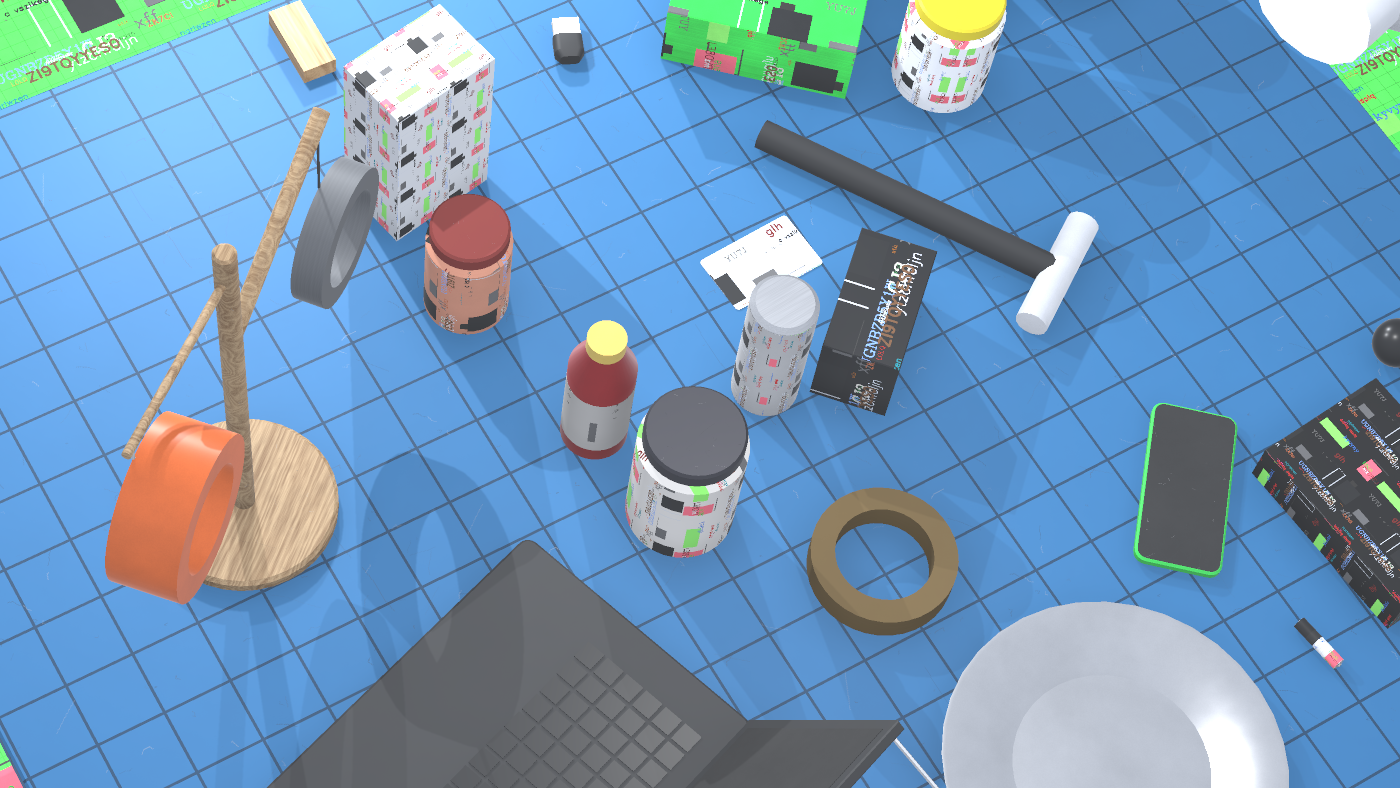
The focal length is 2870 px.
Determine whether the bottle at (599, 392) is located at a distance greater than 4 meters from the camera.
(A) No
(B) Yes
(A) No

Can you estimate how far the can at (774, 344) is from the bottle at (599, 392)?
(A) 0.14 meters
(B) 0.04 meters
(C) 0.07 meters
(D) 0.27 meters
(A) 0.14 meters

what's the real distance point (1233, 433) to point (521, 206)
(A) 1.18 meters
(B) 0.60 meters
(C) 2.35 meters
(B) 0.60 meters

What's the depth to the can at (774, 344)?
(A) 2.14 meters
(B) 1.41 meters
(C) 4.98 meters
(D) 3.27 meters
(A) 2.14 meters

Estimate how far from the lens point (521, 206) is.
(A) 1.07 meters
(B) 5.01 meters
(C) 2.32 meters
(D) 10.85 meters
(C) 2.32 meters

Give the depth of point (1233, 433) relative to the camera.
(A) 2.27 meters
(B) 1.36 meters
(A) 2.27 meters

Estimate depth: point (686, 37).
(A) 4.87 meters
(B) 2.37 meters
(B) 2.37 meters

